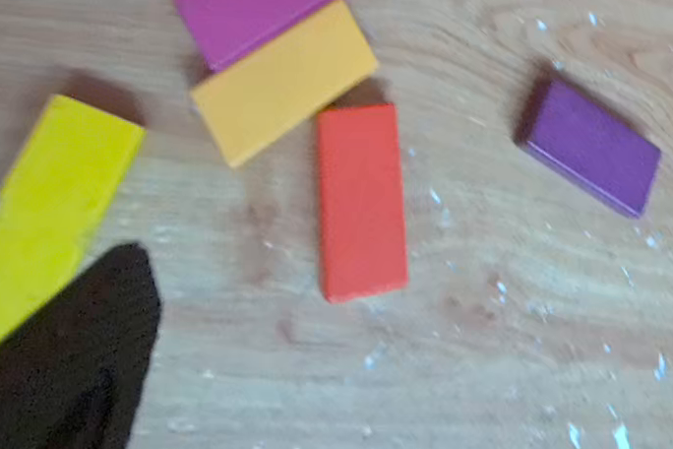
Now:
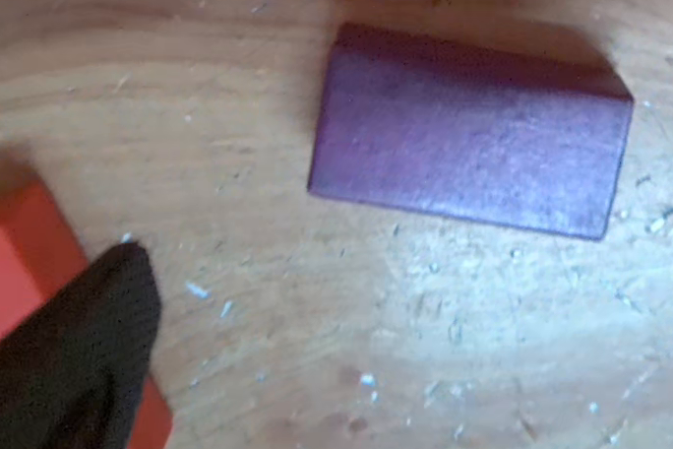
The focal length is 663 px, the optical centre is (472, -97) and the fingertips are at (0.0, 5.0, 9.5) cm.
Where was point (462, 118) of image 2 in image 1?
[597, 133]
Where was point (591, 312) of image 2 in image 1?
[615, 284]
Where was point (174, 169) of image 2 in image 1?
[447, 123]
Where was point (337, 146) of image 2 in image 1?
[545, 125]
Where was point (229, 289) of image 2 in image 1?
[450, 202]
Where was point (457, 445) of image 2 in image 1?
[535, 350]
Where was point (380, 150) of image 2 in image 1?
[560, 137]
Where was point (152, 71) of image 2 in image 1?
[453, 69]
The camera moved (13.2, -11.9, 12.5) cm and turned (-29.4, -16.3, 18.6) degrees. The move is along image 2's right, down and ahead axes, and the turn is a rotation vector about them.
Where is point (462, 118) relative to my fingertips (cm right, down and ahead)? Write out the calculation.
Match in image 1: (597, 133)
Lens distortion: small
Without the rotation = (597, 133) rotated by (29.4, 16.3, -18.6) degrees = (821, -298)
Shift in y = -298 - 118 = -416 px
Pixels from centre = -298 - (-97) = -201 px
Depth = (focal length × move down - pixels from centre × move ahead) / shift = (663 × (-11.9) - (-201) × 12.5) / (-416) = (-7889.7 - (-2512.5)) / (-416) = -5377.2 / (-416) = 12.9 cm
Right of the camera ≈ -0.2 cm
Down from the camera ≈ 3.9 cm
From the fingertips = (right, down, depth) - fingertips = (-0.2, 3.9, 12.9) - (0.0, 5.0, 9.5) = (-0.2, -1.1, 3.4) cm
If I closed now, would that point be between the fingertips? no
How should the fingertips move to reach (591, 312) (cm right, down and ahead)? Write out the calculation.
Match in image 1: (615, 284)
Lens distortion: small
Without the rotation = (615, 284) rotated by (29.4, 16.3, -18.6) degrees = (862, -161)
Shift in y = -161 - 312 = -473 px
Pixels from centre = -161 - (-97) = -64 px
Depth = (focal length × move down - pixels from centre × move ahead) / shift = (663 × (-11.9) - (-64) × 12.5) / (-473) = (-7889.7 - (-800)) / (-473) = -7089.7 / (-473) = 15.0 cm
Right of the camera ≈ 2.7 cm
Down from the camera ≈ 8.7 cm
From the fingertips = (right, down, depth) - fingertips = (2.7, 8.7, 15.0) - (0.0, 5.0, 9.5) = (2.7, 3.7, 5.5) cm
If I closed now, would that point be between the fingertips? no
